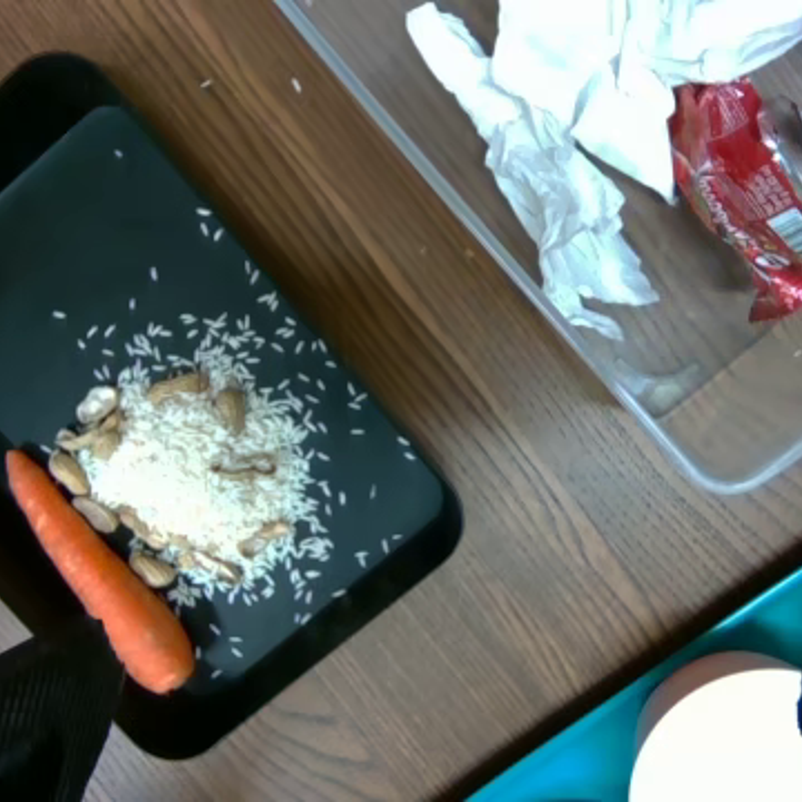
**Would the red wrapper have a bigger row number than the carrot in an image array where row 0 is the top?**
no

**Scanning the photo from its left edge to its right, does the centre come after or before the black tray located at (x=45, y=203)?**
after

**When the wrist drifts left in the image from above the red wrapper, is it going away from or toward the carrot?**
toward

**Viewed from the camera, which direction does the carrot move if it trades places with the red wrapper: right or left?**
right

